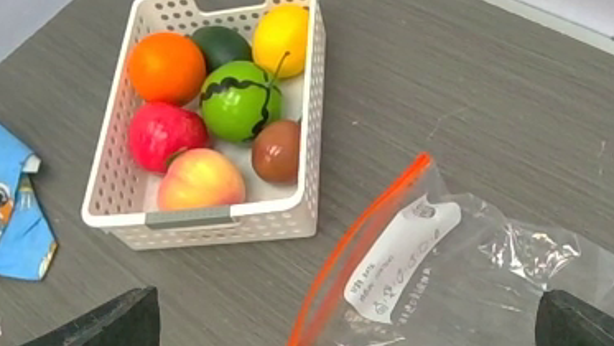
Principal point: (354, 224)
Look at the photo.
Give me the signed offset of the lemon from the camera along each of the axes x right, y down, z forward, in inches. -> (-3.0, -7.8, 26.6)
